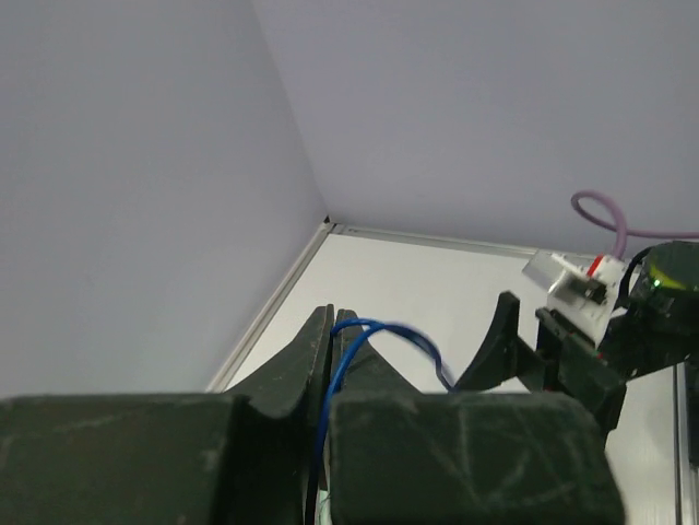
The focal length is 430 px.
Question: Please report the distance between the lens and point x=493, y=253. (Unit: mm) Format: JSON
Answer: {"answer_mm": 919}

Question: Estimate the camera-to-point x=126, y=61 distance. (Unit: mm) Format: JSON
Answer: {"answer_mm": 591}

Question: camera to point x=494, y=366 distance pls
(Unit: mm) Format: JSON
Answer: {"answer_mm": 423}

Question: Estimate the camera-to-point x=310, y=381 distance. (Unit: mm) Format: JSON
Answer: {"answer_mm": 82}

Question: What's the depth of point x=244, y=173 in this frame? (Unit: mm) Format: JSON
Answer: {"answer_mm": 834}

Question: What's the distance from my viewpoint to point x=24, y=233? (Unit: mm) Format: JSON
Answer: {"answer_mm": 513}

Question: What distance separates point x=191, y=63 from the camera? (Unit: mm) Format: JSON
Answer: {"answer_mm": 687}

